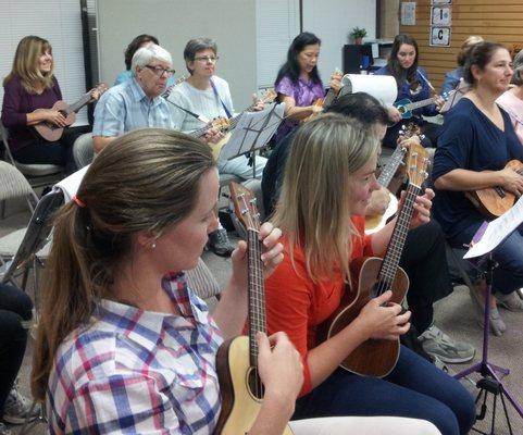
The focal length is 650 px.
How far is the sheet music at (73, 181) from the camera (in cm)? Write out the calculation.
Opposite edges: (52, 191), (90, 165)
Actual span across the line of sight ~ 14.8 cm
Span in pixels = sqrt((90 - 52)**2 + (191 - 165)**2) = 46 px
Depth = focal length * actual span / span in pixels = 650 * 14.8 / 46 = 209.1 cm
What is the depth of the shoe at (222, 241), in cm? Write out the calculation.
Opposite edges: (223, 228), (223, 257)
Actual span across the line of sight ~ 18.4 cm
Span in pixels = 257 - 228 = 29 px
Depth = focal length * actual span / span in pixels = 650 * 18.4 / 29 = 412.4 cm
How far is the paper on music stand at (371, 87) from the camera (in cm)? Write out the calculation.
Opposite edges: (342, 79), (397, 94)
Actual span across the line of sight ~ 37.7 cm
Span in pixels = sqrt((397 - 342)**2 + (94 - 79)**2) = 57 px
Depth = focal length * actual span / span in pixels = 650 * 37.7 / 57 = 429.9 cm
